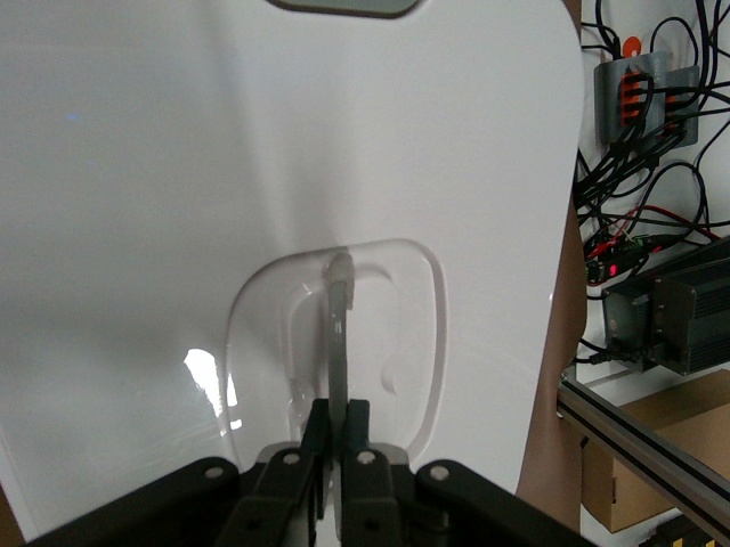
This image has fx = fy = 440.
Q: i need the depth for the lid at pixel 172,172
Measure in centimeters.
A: 15.4 centimeters, roughly.
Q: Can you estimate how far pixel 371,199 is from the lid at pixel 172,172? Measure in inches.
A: Estimated: 3.0 inches.
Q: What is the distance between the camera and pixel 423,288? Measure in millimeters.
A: Somewhere near 207 millimeters.
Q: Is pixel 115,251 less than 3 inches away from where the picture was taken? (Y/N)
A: N
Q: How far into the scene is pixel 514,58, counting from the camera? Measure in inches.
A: I'd say 7.1 inches.
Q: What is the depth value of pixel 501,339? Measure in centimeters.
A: That's 23.0 centimeters.
